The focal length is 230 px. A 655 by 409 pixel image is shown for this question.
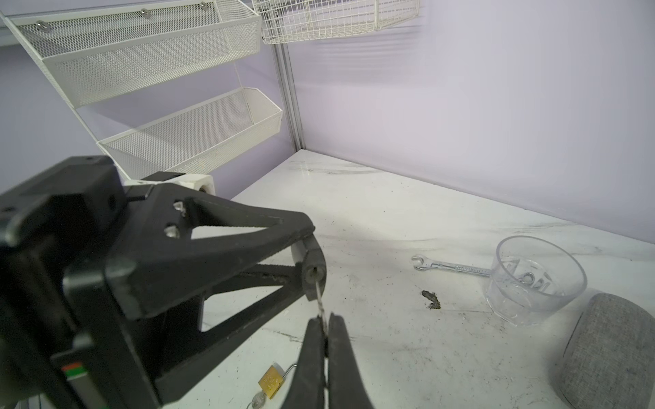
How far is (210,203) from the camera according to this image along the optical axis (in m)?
0.12

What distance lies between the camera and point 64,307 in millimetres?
68

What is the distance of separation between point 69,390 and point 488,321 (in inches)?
16.03

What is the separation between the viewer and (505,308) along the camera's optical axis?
300mm

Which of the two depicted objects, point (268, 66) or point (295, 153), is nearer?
point (268, 66)

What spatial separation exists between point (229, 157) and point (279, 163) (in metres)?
0.30

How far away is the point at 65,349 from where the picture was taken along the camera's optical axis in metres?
0.07

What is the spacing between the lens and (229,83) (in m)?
0.57

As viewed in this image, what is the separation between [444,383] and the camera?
0.28 m

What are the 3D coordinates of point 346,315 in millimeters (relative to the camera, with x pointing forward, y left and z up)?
(352, -35, -168)

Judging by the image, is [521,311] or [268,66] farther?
[268,66]

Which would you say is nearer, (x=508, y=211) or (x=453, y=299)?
(x=453, y=299)

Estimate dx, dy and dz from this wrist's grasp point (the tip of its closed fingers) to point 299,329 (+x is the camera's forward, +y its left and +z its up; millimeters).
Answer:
(252, 35, -135)

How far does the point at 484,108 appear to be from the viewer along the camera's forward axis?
17.13 inches

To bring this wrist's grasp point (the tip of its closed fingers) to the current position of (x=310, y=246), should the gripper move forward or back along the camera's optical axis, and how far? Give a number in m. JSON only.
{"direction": "forward", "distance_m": 0.021}

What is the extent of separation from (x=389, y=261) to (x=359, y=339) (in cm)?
13.7

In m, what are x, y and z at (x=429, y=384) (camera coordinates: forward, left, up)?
(0.277, -0.127, -0.210)

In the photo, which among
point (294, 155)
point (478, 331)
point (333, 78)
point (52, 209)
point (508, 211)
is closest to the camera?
point (52, 209)

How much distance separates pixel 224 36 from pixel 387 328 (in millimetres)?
532

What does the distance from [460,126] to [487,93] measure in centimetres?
7.1

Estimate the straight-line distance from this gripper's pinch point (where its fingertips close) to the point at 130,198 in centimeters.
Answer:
9.9

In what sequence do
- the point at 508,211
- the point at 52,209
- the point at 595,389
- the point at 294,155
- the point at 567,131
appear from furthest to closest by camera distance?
the point at 294,155, the point at 508,211, the point at 567,131, the point at 595,389, the point at 52,209

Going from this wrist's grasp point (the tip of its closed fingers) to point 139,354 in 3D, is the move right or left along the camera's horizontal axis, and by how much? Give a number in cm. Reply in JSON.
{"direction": "left", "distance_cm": 6.2}

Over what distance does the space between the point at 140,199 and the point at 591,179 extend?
60.9cm

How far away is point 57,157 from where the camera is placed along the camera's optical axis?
39.2cm

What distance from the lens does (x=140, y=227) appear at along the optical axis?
0.08m

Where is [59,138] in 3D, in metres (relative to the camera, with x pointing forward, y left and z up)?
(0.388, 0.446, 0.093)
